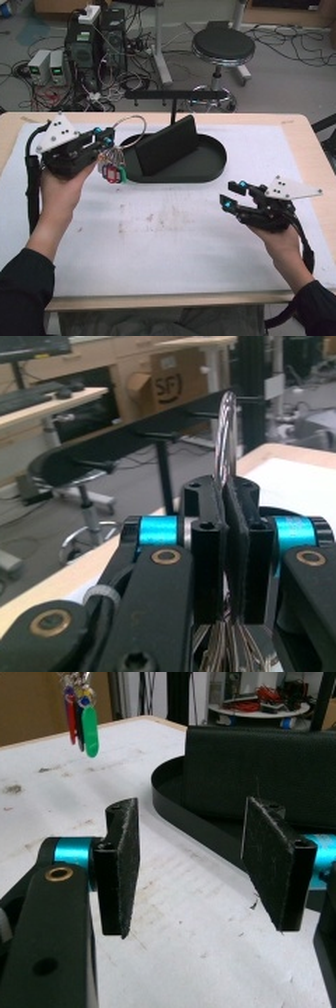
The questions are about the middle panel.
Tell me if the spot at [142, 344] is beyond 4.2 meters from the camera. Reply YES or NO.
NO
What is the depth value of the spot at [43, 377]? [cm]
222.4 centimeters
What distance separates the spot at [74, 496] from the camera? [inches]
79.5 inches
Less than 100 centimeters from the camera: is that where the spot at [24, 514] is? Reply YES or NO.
NO
